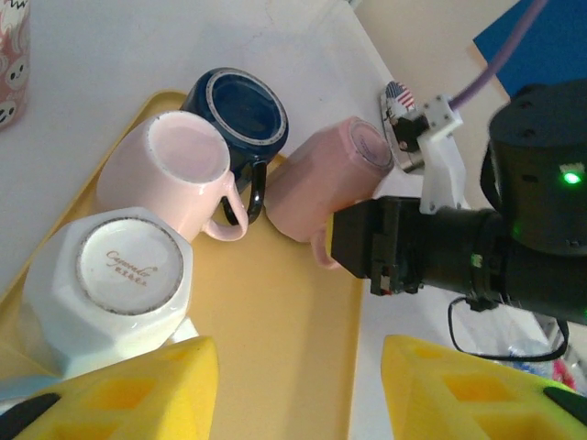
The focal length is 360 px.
Input: In gripper-forward terms, how far away is the yellow tray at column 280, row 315 from the tips? (in millimeters) Use a full sentence.
Output: In the gripper's forward direction, the gap from the tips to the yellow tray measures 184 mm.
Input: Lateral shift needed to align the end effector with the yellow tray? (in millimeters) Use a full sentence.
Output: Measured left/right from the fingertips, the yellow tray sits 15 mm left.
Input: Tell me the distance from the viewpoint to the pink mug at column 337, row 170. (in millimeters) Use a full sentence.
Output: The depth of the pink mug at column 337, row 170 is 284 mm.
Input: hand lined up w/ the white mug at column 108, row 280 to within 40 mm?
Output: no
Input: To center the gripper on the pink mug at column 337, row 170, go left or right? Use a full sentence.
Output: In this image, the pink mug at column 337, row 170 sits on the gripper's right.
Input: Tell me the distance between the camera and the white mug at column 108, row 280. (in millimeters) Use a full sentence.
Output: The distance from the camera to the white mug at column 108, row 280 is 157 mm.
